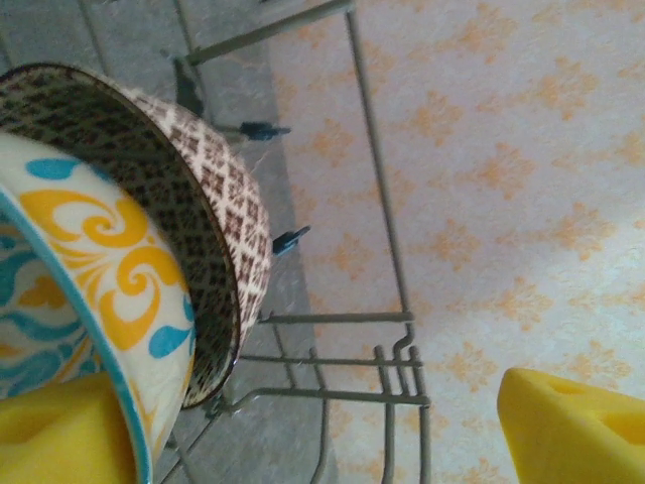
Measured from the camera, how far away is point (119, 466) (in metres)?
0.08

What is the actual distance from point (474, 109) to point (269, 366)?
1.088ft

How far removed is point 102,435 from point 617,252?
0.45 metres

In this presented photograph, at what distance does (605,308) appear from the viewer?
392mm

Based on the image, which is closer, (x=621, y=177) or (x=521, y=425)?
(x=521, y=425)

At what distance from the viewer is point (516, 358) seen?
431mm

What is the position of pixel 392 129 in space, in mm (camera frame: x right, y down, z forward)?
(75, -124, 449)

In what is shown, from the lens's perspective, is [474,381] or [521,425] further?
[474,381]

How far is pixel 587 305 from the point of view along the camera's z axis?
39.8 centimetres

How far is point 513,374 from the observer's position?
0.09m

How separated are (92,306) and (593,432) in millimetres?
80

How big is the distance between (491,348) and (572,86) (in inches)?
11.13

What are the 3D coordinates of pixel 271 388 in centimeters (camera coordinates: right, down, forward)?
(-4.9, 13.4, 35.1)

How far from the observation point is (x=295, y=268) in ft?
1.39

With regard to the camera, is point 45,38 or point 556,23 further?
point 556,23

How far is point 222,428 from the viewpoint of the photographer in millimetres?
292

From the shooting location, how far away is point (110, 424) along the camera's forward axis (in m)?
0.07

